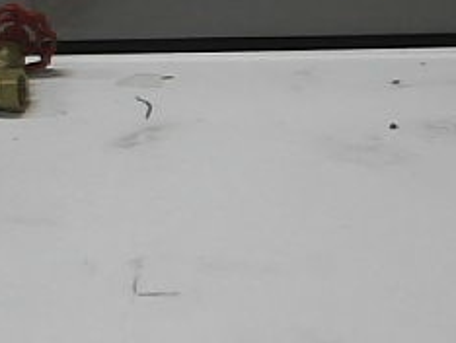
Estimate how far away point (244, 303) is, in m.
0.398
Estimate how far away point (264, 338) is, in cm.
37.7
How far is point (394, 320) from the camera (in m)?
0.385
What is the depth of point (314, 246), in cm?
43.6
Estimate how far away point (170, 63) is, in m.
0.639
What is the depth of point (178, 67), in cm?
63.6
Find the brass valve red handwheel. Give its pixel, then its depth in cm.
(16, 43), 60.2 cm
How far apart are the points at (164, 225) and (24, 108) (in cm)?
16.4
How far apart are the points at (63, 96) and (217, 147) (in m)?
0.123
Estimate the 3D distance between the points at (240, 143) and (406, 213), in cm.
11.9
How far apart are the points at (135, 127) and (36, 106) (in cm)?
6.9
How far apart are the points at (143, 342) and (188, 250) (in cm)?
6.7
